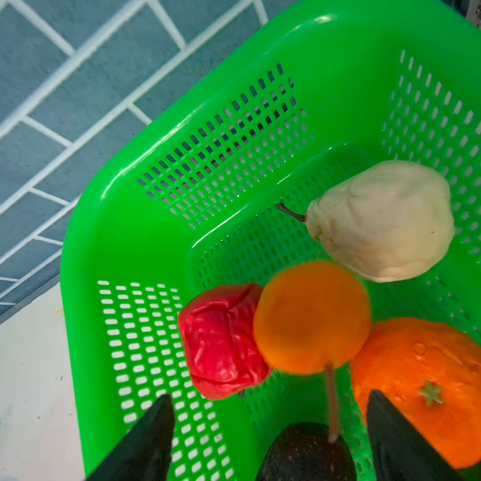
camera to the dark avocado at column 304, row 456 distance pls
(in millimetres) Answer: ~146 millimetres.
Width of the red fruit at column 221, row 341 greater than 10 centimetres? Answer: No.
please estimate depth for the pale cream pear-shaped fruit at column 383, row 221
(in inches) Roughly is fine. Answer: ~6 inches.
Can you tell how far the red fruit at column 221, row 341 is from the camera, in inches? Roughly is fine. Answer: ~6 inches.
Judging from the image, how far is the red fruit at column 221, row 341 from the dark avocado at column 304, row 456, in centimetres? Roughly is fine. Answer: ~7 centimetres.
